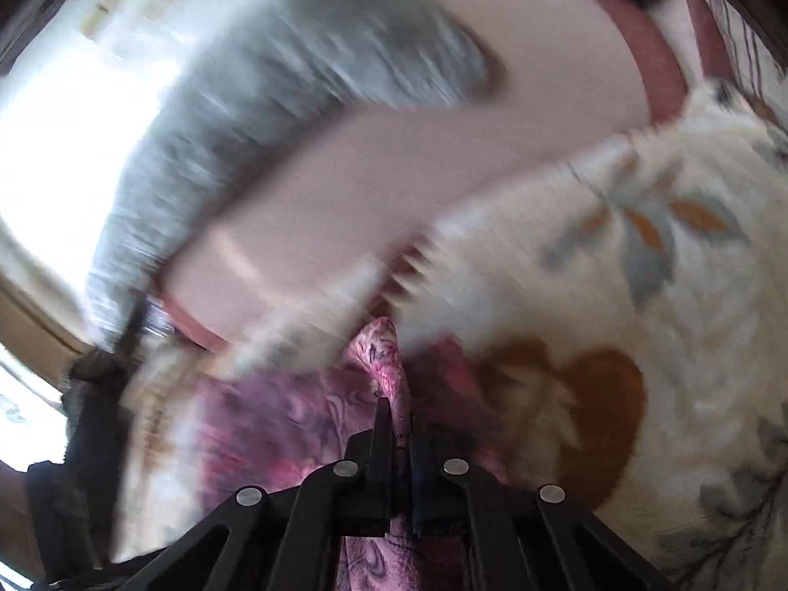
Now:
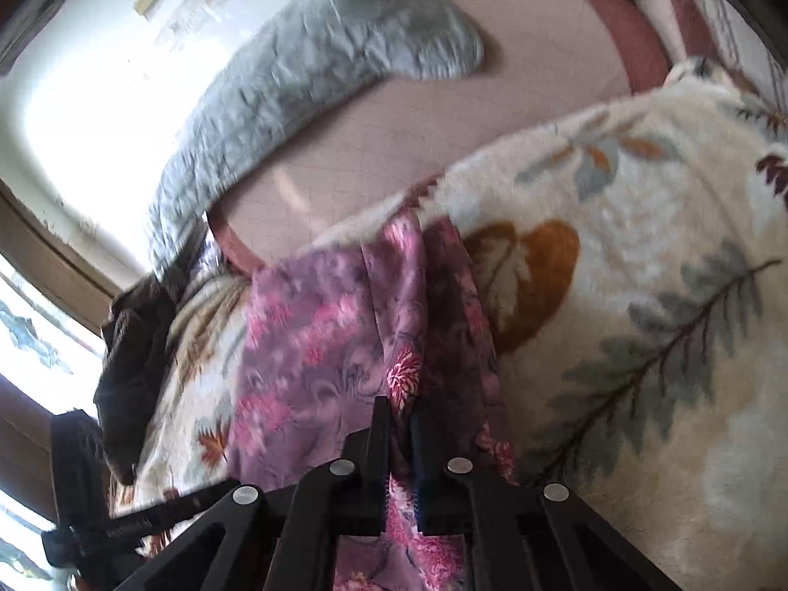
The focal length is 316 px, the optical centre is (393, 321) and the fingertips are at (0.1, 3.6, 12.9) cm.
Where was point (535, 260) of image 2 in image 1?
[585, 416]
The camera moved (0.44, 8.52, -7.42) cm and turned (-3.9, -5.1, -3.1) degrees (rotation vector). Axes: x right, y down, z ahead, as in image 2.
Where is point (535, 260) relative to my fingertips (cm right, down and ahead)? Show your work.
Same point in image 1: (585, 416)
Lens distortion: too large to triangulate
Estimated depth ≈ 20.0 cm
Right of the camera ≈ 9.9 cm
Down from the camera ≈ -4.2 cm
Offset = (right, down, depth) - fingertips = (9.9, -4.2, 20.0) - (0.1, 3.6, 12.9) = (9.8, -7.8, 7.1) cm
Between the fingers? no
